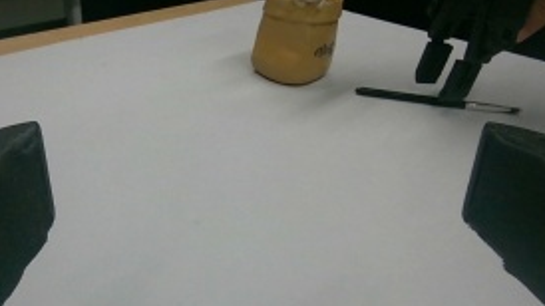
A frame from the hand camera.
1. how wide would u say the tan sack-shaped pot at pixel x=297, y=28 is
7.4 cm or so.
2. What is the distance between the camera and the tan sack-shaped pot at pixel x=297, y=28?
Roughly 39.0 cm from the viewpoint.
